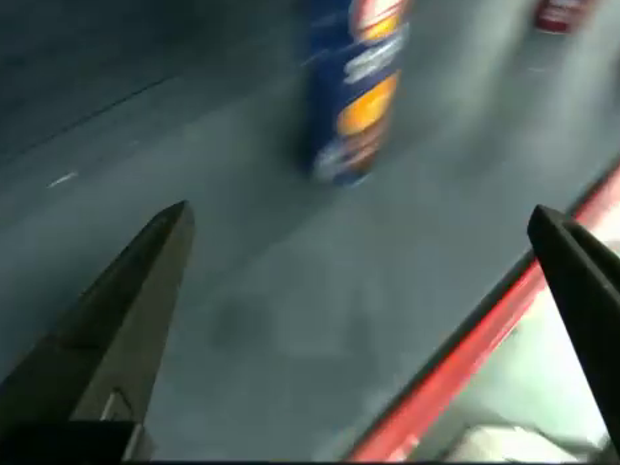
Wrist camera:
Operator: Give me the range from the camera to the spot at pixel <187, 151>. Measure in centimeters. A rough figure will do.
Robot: 39 cm
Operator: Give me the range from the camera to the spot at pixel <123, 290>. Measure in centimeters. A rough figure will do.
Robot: 9 cm
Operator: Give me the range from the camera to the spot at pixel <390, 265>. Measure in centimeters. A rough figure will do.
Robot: 32 cm
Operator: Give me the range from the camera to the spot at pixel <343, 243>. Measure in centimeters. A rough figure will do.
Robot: 33 cm
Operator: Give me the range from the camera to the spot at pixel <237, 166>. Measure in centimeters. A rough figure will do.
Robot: 38 cm
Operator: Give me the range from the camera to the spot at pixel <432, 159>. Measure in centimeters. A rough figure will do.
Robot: 38 cm
